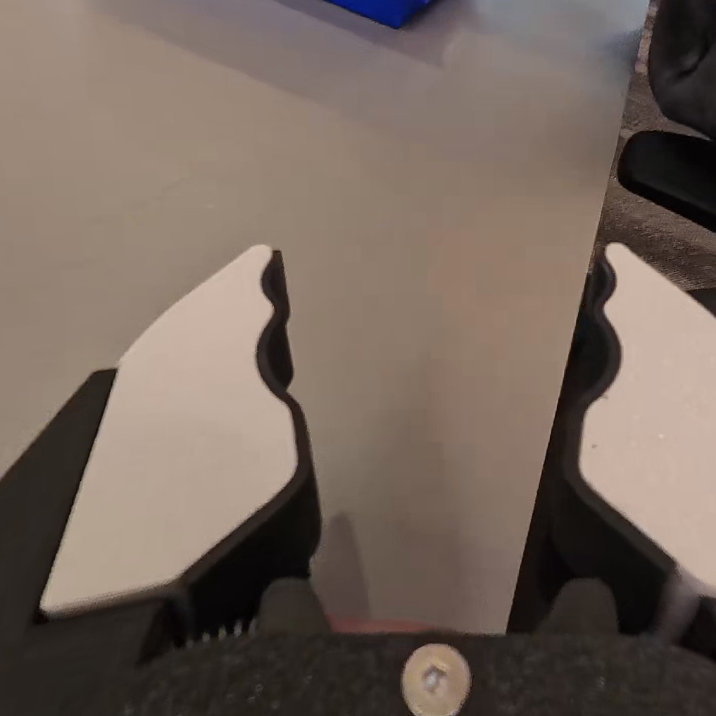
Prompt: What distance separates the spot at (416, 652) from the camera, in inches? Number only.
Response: 2.2

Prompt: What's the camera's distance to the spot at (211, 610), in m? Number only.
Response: 0.071

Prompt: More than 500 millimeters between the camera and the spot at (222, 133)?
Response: no

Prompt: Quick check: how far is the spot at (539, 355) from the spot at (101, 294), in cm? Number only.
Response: 18.1

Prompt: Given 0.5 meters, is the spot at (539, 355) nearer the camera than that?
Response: yes

